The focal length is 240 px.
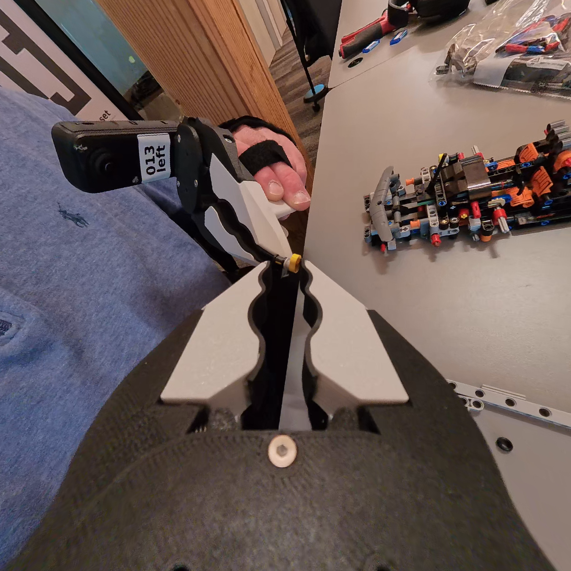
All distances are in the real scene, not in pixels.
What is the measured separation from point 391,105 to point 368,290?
0.356 m

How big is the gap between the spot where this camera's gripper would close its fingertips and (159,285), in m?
0.190

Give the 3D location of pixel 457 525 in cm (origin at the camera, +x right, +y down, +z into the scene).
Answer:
(2.9, 4.0, 4.0)

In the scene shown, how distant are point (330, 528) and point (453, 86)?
0.518 meters

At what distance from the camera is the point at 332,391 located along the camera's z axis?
0.222ft

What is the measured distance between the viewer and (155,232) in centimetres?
30.1

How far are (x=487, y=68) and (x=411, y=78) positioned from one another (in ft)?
0.465

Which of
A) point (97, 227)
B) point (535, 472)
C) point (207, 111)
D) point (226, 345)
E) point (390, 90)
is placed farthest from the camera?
point (207, 111)

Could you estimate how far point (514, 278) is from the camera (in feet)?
0.659

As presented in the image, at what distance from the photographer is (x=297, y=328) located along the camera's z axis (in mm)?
275

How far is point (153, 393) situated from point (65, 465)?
0.680ft

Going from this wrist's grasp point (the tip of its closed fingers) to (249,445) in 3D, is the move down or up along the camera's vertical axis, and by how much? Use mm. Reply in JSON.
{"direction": "down", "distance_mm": 48}

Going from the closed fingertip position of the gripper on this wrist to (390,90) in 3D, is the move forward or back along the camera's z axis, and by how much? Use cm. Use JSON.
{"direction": "forward", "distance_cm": 27.7}

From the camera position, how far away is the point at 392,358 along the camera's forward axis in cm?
7.5

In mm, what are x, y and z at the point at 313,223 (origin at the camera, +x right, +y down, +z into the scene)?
(41, -91, 351)

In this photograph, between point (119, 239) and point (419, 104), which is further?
point (419, 104)

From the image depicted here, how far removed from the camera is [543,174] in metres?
0.198

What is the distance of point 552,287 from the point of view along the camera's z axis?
0.186 meters

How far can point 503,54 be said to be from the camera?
30.5 centimetres

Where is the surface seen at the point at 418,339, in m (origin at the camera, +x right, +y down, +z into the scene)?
(0.118, 0.048, 0.212)

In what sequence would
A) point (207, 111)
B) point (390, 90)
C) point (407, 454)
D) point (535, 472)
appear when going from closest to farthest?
point (407, 454), point (535, 472), point (390, 90), point (207, 111)

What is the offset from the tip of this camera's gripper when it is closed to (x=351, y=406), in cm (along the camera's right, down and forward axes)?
(1.7, 4.7, -8.9)

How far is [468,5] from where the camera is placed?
17.72 inches

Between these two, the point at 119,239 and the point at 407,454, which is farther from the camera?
the point at 119,239

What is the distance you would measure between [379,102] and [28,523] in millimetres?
657

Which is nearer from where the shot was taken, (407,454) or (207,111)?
(407,454)

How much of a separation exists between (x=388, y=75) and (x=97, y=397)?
664 mm
